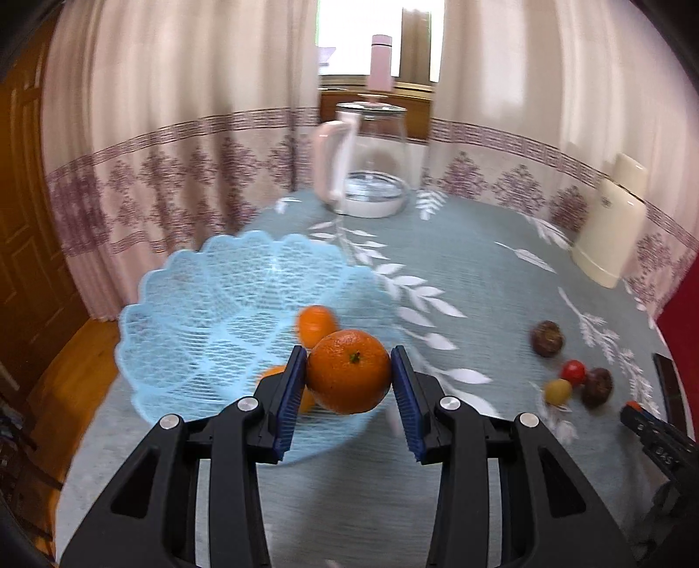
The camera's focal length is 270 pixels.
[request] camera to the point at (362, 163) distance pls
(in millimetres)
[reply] 411 millimetres
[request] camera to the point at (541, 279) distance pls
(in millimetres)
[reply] 324 millimetres
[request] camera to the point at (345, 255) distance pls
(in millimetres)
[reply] 344 millimetres
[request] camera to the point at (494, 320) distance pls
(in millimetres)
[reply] 268 millimetres
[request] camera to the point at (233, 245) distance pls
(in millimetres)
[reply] 253 millimetres
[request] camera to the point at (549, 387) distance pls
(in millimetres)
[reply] 183 millimetres
